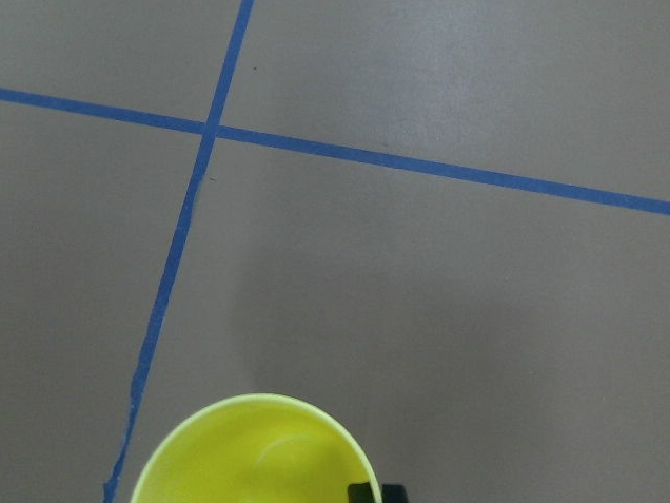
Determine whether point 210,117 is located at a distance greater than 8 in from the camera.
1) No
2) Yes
2
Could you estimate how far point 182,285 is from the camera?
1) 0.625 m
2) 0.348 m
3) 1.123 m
2
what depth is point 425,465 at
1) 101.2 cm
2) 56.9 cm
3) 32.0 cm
3
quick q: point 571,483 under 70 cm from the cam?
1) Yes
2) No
1
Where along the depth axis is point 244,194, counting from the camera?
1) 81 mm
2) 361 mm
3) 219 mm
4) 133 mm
2
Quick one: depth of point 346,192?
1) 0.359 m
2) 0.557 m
1
